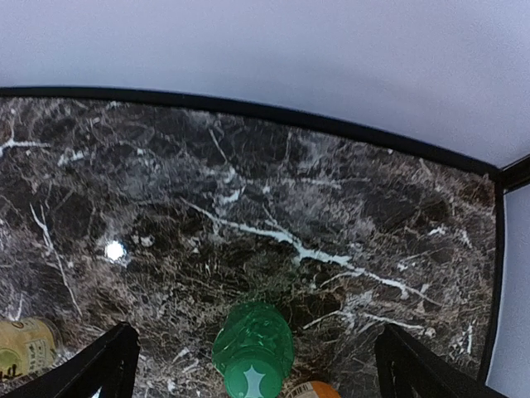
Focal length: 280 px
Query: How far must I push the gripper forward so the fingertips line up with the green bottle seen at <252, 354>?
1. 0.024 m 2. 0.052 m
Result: 1
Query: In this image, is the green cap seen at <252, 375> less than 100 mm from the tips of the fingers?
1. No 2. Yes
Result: 2
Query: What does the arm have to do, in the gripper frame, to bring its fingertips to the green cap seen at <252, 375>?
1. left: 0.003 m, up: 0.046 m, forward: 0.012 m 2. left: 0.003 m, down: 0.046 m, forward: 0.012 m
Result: 2
